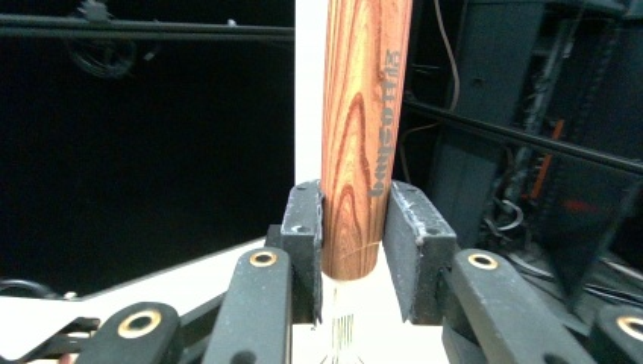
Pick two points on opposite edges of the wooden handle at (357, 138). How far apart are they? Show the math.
Physical span ≈ 2.0 cm
Opposite edges: (323, 136), (394, 141)
Span in the image = √((394 - 323)² + (141 - 136)²) = 71 px
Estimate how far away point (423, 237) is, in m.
0.077
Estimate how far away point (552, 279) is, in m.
1.592
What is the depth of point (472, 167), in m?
1.322
